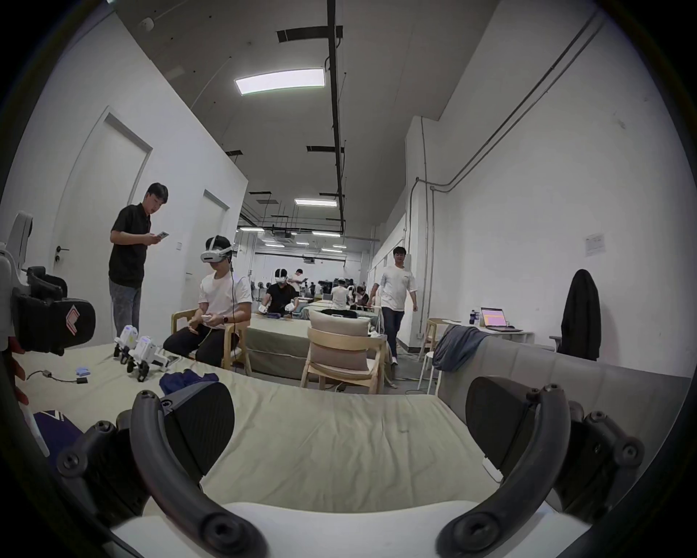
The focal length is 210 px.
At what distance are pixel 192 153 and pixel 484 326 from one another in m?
4.06

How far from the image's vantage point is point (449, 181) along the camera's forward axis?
357.0cm

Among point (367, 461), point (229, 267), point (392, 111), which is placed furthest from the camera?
point (392, 111)

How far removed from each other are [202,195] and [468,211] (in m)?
4.19

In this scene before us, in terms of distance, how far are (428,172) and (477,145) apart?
4.469ft

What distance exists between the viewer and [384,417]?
28.07 inches

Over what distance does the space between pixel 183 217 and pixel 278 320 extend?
1.97m

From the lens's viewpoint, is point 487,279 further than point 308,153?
No

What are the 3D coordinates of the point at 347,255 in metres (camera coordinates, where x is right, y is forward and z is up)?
(-0.021, 8.008, 0.923)

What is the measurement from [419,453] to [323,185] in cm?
863.1

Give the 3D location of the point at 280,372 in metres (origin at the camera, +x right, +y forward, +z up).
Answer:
(-0.708, 1.941, -0.962)

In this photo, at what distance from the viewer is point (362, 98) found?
3.52 m

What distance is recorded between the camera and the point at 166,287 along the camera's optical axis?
1.96m

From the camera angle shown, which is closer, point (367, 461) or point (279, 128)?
point (367, 461)

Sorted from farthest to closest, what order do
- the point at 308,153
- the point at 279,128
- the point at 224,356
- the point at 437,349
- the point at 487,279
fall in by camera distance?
the point at 308,153 > the point at 279,128 > the point at 487,279 > the point at 224,356 > the point at 437,349

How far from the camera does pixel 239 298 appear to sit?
1.35 m

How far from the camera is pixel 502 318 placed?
5.521 feet

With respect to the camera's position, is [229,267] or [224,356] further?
[229,267]

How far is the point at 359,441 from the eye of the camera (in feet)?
1.81

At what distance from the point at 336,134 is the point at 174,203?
9.316 ft

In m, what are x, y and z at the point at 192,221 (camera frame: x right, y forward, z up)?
(-2.233, 2.338, 0.839)

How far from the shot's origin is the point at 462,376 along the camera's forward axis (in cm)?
71.9

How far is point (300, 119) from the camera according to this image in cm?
425.9
